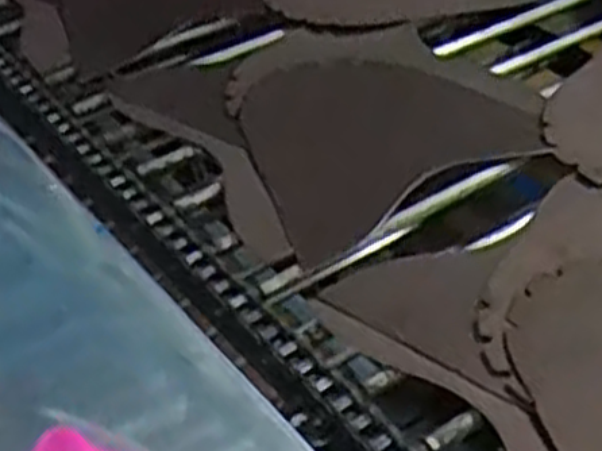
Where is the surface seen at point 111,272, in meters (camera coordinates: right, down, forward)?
(-0.122, 0.031, 0.669)

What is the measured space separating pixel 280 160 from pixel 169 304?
0.747 feet

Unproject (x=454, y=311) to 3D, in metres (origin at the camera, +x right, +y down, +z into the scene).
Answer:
(0.097, 0.054, 0.635)

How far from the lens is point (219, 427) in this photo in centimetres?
56.1

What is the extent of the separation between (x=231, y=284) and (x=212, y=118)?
195mm

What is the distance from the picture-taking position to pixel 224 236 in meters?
0.722

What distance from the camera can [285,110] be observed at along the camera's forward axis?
32.89 inches

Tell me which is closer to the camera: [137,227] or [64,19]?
[137,227]

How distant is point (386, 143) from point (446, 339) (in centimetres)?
29.3

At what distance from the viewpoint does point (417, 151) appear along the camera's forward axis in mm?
884

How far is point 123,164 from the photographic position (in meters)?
0.800

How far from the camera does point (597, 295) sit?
64.0 cm

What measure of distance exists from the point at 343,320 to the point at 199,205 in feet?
0.560

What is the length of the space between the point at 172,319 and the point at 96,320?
0.046 meters

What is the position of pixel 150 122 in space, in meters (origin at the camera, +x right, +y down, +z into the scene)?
(-0.121, -0.083, 0.843)

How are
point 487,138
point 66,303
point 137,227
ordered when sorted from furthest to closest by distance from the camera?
point 487,138
point 137,227
point 66,303

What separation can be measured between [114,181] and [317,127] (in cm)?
17.8

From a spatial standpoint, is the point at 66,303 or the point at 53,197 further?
the point at 53,197

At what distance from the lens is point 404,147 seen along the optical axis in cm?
88.1

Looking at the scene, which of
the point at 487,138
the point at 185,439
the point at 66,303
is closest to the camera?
the point at 185,439

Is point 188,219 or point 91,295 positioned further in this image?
point 188,219

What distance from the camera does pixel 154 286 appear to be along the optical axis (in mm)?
662

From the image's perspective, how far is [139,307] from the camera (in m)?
0.642
